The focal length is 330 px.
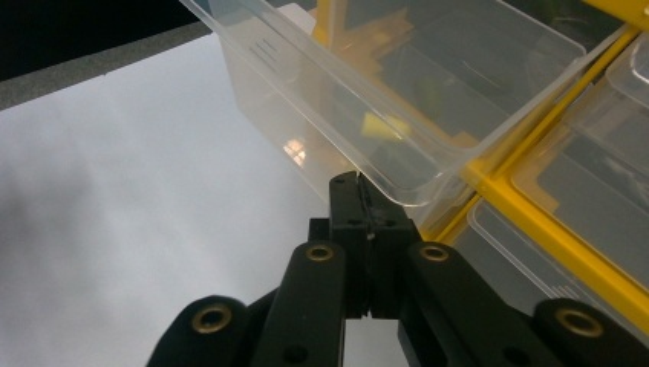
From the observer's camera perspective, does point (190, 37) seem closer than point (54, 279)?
No

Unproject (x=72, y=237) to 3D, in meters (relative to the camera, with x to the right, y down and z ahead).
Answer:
(-0.197, 0.043, 0.258)

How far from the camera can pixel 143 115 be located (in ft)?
1.072

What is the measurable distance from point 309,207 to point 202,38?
0.841ft

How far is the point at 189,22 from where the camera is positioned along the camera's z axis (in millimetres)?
1183

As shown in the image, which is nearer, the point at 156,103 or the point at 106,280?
the point at 106,280

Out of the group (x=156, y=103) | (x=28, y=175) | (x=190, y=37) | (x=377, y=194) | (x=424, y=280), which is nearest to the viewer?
(x=424, y=280)

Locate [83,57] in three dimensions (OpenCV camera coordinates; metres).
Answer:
(-0.791, -0.414, 1.085)

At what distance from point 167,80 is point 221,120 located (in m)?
0.084

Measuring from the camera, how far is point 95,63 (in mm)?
1081

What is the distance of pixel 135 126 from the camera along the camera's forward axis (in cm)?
32.0

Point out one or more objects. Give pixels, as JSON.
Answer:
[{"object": "clear plastic drawer", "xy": [397, 107]}]

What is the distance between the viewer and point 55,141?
304 mm

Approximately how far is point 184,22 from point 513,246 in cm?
131.1

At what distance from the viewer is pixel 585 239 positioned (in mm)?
146

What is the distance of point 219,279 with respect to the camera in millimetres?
249

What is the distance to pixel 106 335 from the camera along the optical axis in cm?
22.5

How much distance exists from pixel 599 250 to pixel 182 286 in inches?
9.86
